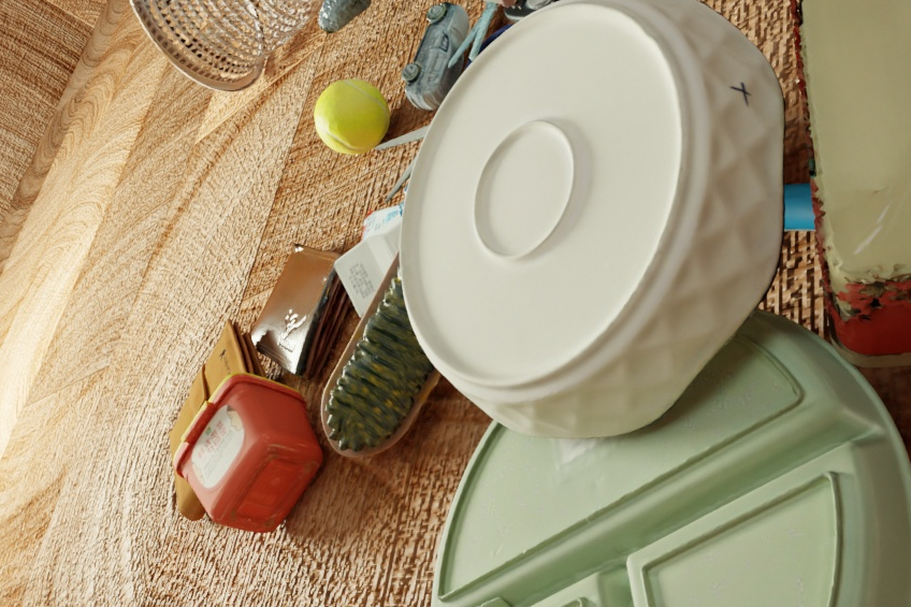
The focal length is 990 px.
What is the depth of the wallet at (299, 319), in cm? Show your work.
Edge pixels: (335, 253), (278, 364)
Physical span ≈ 10.2 cm
Span in pixels = √((335 − 278)² + (364 − 253)²) = 125 px
Distance = focal length × physical span / span in pixels = 990 × 10.2 / 125 = 80.8 cm
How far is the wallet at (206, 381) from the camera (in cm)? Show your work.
Edge pixels: (246, 338), (175, 506)
Physical span ≈ 15.1 cm
Span in pixels = √((246 − 175)² + (506 − 338)²) = 182 px
Distance = focal length × physical span / span in pixels = 990 × 15.1 / 182 = 82.1 cm
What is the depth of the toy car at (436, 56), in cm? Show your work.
Edge pixels: (460, 7), (416, 108)
Physical span ≈ 9.0 cm
Span in pixels = √((460 − 416)² + (108 − 7)²) = 110 px
Distance = focal length × physical span / span in pixels = 990 × 9.0 / 110 = 81.0 cm
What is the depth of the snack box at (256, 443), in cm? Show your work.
Edge pixels: (295, 390), (208, 516)
Physical span ≈ 10.8 cm
Span in pixels = √((295 − 208)² + (516 − 390)²) = 153 px
Distance = focal length × physical span / span in pixels = 990 × 10.8 / 153 = 69.9 cm
